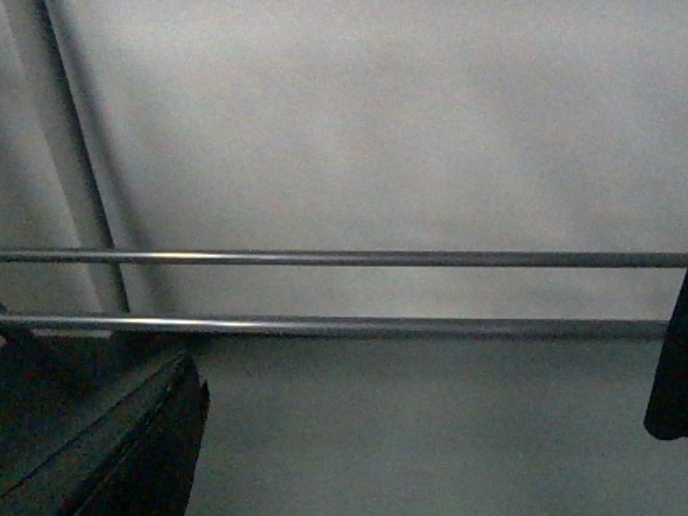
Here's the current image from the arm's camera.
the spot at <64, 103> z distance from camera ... 1463 mm
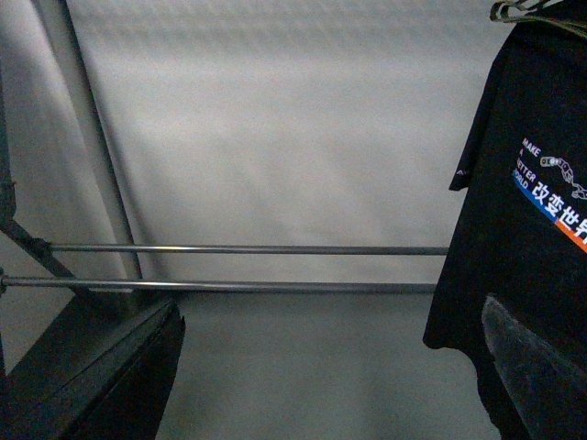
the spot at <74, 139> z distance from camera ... 1292 mm
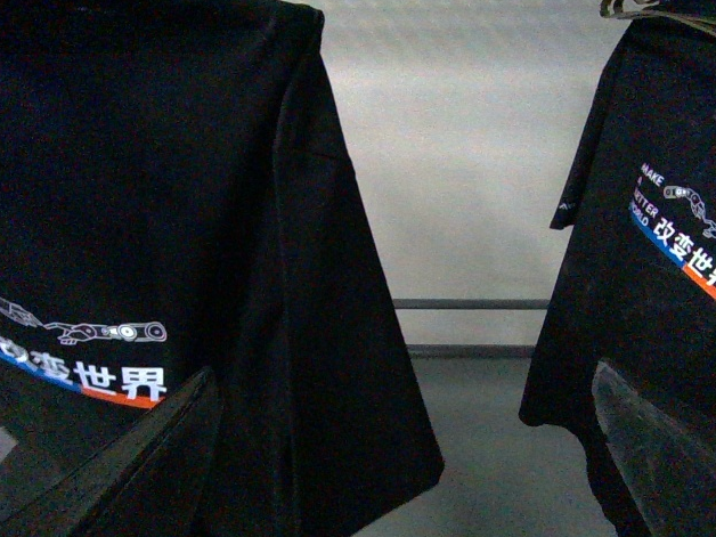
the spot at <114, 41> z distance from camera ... 212 mm
